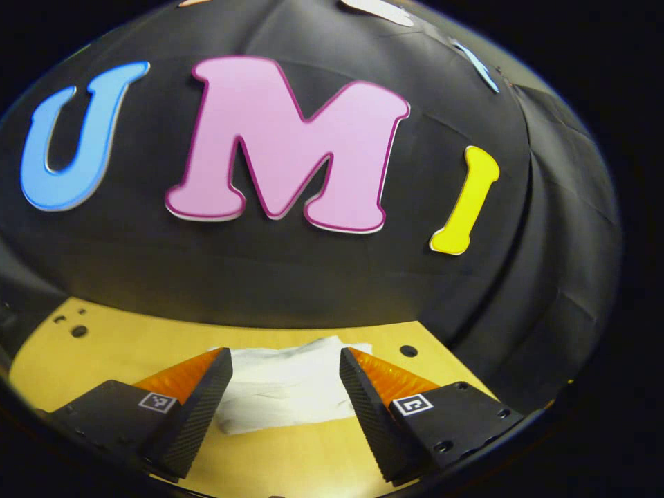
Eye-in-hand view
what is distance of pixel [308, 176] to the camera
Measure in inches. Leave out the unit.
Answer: 11.3
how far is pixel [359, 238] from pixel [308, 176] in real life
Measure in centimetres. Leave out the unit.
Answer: 14.8
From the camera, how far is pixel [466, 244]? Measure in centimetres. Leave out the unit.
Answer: 48.2
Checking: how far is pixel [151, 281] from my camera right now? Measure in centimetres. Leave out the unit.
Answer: 29.7
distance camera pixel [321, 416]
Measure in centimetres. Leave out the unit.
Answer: 28.8
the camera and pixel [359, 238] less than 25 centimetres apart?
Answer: No.
